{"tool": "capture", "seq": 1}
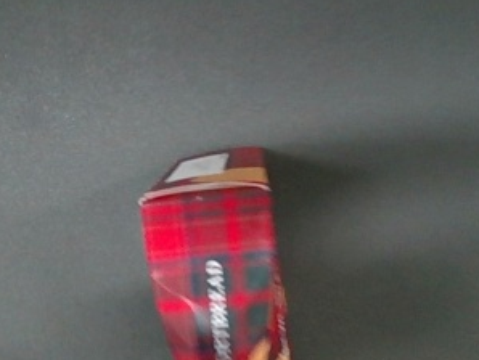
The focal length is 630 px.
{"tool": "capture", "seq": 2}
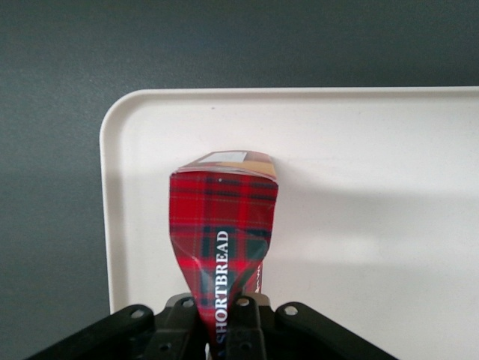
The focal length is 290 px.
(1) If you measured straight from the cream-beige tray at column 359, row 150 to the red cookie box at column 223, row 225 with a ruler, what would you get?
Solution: 14 cm
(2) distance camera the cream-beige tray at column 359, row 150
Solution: 21 cm
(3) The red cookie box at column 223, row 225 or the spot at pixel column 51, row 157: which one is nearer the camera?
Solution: the red cookie box at column 223, row 225
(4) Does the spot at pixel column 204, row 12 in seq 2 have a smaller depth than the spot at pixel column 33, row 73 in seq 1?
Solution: yes
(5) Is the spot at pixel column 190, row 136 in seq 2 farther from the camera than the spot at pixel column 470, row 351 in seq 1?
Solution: no
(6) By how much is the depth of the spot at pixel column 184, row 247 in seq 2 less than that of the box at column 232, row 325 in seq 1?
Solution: 9 cm
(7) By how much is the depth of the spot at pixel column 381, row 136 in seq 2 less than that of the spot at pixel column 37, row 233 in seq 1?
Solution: 9 cm
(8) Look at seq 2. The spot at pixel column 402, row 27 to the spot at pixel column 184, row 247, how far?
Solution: 21 cm
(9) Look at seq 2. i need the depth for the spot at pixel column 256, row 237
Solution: 11 cm
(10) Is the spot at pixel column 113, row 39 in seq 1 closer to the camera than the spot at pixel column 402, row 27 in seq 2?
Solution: no
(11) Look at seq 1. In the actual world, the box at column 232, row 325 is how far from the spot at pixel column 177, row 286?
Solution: 2 cm
